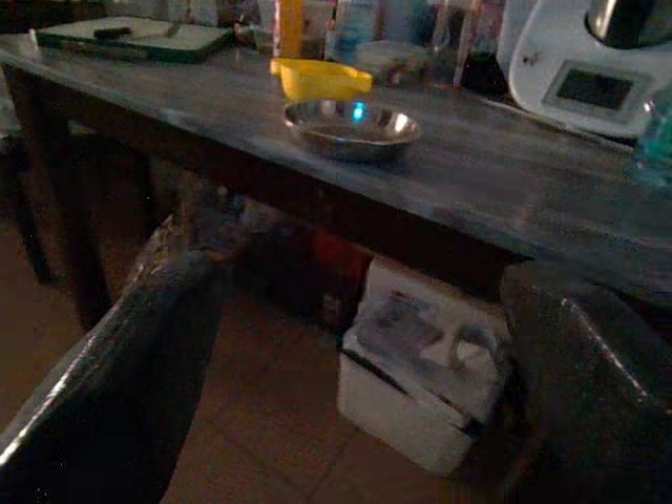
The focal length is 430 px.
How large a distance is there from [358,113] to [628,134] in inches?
15.00

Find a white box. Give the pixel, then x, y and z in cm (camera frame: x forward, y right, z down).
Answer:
[425,384], at (77.4, 16.3, 25.4)

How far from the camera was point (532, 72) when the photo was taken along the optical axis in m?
0.665

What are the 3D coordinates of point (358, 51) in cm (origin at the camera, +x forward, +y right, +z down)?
(76.6, 4.0, -34.8)

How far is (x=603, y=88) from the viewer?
0.615 metres

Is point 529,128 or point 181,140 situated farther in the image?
point 529,128

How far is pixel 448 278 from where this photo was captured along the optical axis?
40.5 centimetres

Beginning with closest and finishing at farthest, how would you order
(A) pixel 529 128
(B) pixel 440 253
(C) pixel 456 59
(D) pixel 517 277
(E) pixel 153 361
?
(E) pixel 153 361, (D) pixel 517 277, (B) pixel 440 253, (A) pixel 529 128, (C) pixel 456 59

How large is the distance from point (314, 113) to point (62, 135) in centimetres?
59.1

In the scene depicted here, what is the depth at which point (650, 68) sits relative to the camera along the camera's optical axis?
1.957 ft

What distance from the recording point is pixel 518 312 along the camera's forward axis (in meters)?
0.093

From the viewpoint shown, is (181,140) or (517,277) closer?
(517,277)

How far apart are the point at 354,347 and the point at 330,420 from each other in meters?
0.248

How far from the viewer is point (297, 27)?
0.769 meters

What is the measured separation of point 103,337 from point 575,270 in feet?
1.120

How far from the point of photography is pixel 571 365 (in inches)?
2.87

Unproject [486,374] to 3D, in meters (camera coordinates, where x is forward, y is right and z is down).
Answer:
(0.786, 0.278, 0.238)

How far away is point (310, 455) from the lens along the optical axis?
903 mm
